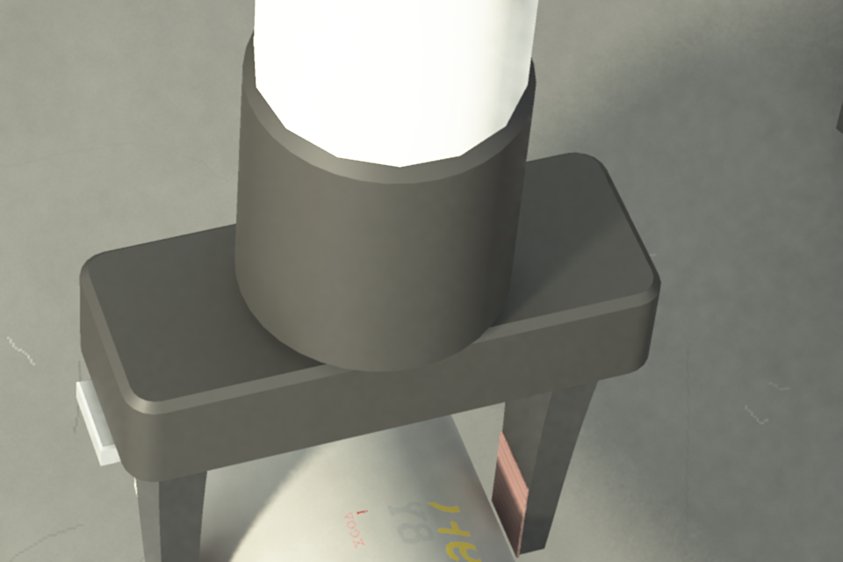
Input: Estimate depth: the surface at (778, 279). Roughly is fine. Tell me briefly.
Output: About 992 mm from the camera.
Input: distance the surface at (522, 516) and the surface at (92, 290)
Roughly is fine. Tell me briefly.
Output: About 129 mm.
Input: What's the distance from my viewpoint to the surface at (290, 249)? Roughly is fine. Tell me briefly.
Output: Estimated at 703 mm.
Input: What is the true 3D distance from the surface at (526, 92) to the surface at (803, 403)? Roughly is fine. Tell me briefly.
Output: Straight line: 305 mm.
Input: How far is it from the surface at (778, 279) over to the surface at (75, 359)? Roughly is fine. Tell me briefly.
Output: approx 192 mm
